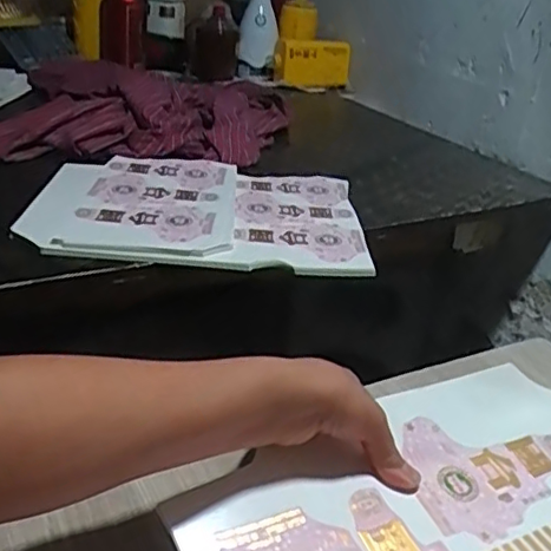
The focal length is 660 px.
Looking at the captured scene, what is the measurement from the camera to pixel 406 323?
3.672 feet

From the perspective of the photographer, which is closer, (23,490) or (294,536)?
(23,490)

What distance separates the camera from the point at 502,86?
106.5cm

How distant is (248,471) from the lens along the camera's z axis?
0.430m

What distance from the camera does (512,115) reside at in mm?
1059

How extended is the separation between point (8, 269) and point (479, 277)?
74.5 cm

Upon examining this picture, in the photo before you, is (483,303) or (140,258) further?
(483,303)

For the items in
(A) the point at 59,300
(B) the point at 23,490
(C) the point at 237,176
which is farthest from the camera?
(C) the point at 237,176

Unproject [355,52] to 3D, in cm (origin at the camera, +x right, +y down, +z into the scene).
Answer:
(17.1, -47.5, 140.4)

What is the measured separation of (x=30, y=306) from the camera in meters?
0.617

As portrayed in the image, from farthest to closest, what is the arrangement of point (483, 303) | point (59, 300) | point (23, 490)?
1. point (483, 303)
2. point (59, 300)
3. point (23, 490)

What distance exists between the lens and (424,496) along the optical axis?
448 millimetres

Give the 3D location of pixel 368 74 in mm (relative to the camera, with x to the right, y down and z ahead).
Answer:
(194, -418, 1373)

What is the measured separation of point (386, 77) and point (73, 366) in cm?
112.2

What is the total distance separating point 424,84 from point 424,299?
412mm

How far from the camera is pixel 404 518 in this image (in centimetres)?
42.7

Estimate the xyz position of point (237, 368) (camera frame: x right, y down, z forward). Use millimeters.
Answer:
(-22, 54, 388)

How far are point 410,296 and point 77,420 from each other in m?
0.838

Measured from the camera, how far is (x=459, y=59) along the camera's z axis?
1130 mm

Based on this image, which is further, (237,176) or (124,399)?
(237,176)

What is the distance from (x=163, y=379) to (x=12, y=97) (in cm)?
100.2

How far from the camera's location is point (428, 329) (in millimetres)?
1133

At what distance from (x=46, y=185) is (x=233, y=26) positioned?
810 millimetres
